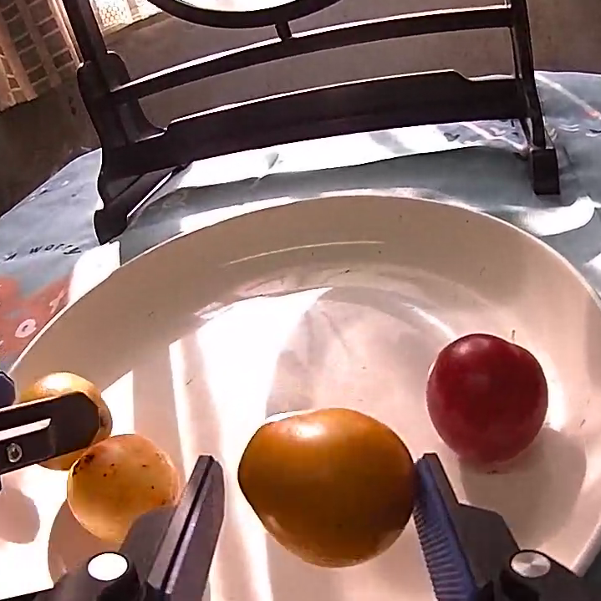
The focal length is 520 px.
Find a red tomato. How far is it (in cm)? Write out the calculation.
Pixel: (484, 386)
Endpoints: (458, 454), (513, 343)
Size in pixels = √((513 - 458)² + (454 - 343)²) = 124 px
True size ≈ 3.7 cm
Distance = focal length · true size / size in pixels = 520 · 3.7 / 124 = 15.5 cm
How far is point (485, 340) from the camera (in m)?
0.152
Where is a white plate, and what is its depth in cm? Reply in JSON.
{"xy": [330, 300], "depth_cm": 25.0}
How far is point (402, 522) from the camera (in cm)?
11.0
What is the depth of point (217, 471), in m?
0.114
